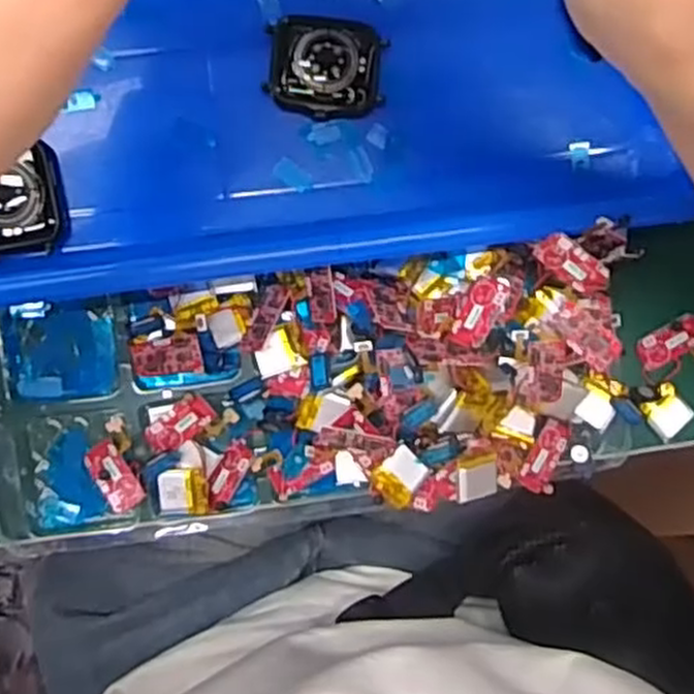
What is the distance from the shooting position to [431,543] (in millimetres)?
504

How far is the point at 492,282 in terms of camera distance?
1.043 ft

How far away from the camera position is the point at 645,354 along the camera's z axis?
34.7cm

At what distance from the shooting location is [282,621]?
0.454m

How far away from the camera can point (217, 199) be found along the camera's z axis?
32.3cm

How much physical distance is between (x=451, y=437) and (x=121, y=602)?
0.252 metres

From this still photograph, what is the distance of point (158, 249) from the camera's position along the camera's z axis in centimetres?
32.2

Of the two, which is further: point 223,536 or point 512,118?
point 223,536

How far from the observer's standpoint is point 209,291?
32.5 centimetres

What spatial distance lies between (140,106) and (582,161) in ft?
0.592

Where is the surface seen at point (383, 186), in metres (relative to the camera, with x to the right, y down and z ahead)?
(0.015, -0.065, 0.321)

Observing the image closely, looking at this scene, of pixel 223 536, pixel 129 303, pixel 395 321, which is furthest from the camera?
pixel 223 536

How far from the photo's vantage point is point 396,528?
1.656 ft

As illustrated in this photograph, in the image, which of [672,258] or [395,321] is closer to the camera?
[395,321]

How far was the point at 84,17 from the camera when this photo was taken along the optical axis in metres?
0.144

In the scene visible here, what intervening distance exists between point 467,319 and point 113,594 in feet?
0.945

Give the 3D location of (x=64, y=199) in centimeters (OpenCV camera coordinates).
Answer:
(-11.1, -5.8, 31.4)

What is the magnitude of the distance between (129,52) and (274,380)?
0.142 metres

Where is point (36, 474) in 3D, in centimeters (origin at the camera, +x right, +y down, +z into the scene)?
(-12.8, 5.3, 33.0)

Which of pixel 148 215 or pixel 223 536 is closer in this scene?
pixel 148 215

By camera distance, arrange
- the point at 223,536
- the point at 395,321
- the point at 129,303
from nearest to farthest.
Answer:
1. the point at 395,321
2. the point at 129,303
3. the point at 223,536

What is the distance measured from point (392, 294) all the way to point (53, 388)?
0.480 feet

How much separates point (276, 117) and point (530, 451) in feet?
0.562
